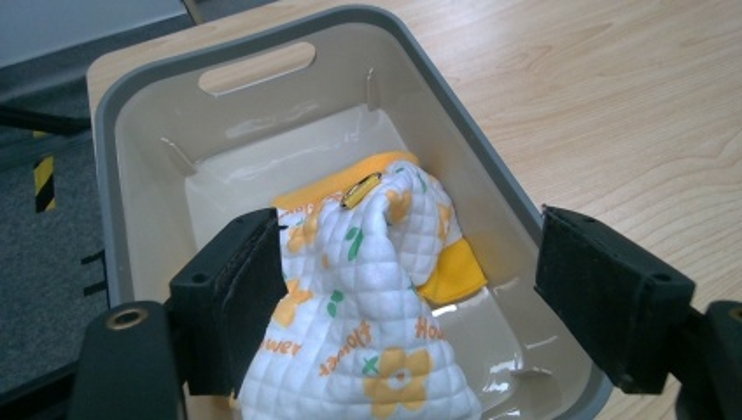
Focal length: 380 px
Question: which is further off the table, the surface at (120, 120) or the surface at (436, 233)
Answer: the surface at (120, 120)

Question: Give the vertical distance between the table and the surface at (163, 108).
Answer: about 6.1 cm

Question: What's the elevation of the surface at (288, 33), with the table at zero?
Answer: about 8.4 cm

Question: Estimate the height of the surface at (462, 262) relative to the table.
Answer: about 1.6 cm

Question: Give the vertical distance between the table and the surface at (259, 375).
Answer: about 6.9 cm

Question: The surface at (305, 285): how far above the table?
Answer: about 6.2 cm

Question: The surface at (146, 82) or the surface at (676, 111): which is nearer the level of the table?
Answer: the surface at (676, 111)

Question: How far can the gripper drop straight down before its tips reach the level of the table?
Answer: about 14.5 cm

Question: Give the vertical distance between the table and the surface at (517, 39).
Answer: about 0.0 cm

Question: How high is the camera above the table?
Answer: about 24.8 cm

